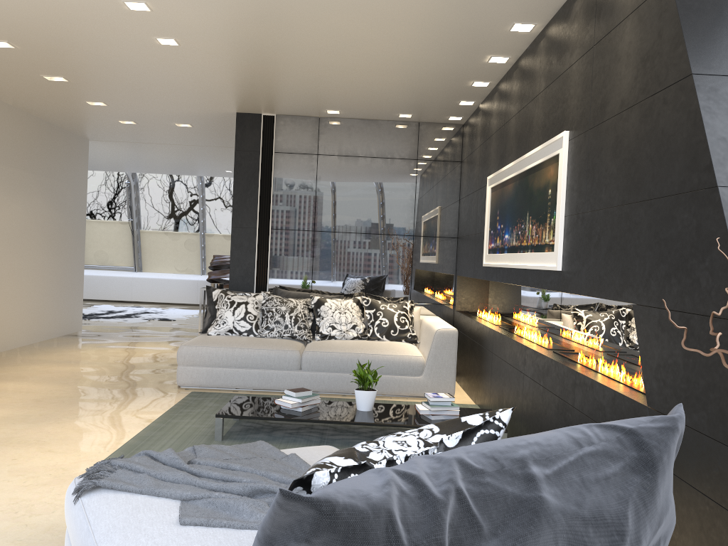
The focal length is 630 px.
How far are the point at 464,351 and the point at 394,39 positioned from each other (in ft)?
10.7

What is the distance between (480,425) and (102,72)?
18.2 feet

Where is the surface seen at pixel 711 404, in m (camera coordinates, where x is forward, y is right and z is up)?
(2.09, 1.15, -0.44)

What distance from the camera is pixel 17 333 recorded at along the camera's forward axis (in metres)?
7.77

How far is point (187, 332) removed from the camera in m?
10.0

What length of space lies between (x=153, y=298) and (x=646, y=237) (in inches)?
537

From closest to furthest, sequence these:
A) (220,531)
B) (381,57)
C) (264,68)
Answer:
1. (220,531)
2. (381,57)
3. (264,68)

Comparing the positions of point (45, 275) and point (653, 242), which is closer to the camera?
point (653, 242)

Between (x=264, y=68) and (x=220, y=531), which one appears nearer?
(x=220, y=531)

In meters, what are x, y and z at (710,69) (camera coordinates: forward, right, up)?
(2.32, 1.27, 0.75)

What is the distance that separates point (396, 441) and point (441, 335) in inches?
177

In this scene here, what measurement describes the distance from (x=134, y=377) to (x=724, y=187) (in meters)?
5.67

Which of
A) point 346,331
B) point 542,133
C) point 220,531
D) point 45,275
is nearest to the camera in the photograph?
point 220,531

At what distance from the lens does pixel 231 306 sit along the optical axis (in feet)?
21.2

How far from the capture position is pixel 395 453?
139cm

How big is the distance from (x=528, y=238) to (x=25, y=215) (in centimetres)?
639

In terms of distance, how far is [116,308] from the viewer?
13.2 metres

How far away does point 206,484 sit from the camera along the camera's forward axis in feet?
7.05

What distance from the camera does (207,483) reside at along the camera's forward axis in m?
2.15

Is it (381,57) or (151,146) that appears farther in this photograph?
(151,146)

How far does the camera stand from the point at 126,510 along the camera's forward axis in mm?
2051

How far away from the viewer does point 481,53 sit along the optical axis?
4.80 metres

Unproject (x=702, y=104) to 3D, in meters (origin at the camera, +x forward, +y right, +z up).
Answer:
(2.25, 1.21, 0.60)
